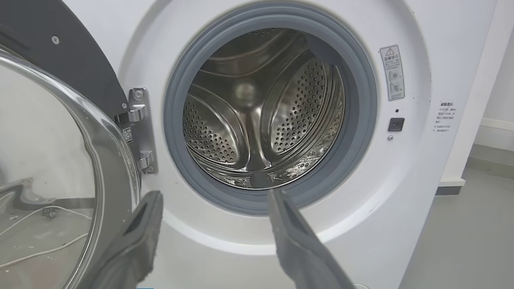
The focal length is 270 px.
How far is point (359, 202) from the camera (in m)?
0.497
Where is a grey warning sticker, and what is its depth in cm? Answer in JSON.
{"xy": [389, 51], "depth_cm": 38.5}
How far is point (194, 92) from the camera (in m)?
0.767
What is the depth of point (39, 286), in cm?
28.8
